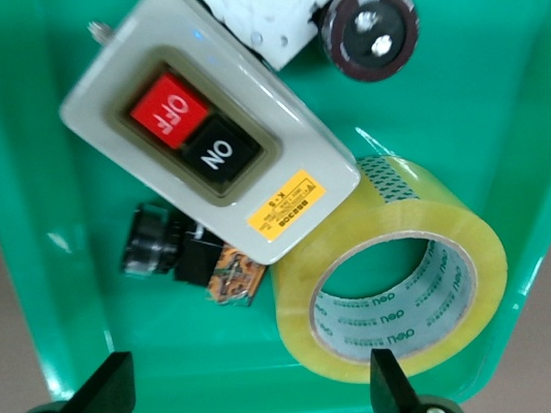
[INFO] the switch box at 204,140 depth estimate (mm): 137
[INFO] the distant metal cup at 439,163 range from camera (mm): Can't see any distant metal cup.
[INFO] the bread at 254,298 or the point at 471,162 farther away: Can't see any bread.
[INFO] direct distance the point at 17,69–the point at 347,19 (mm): 123
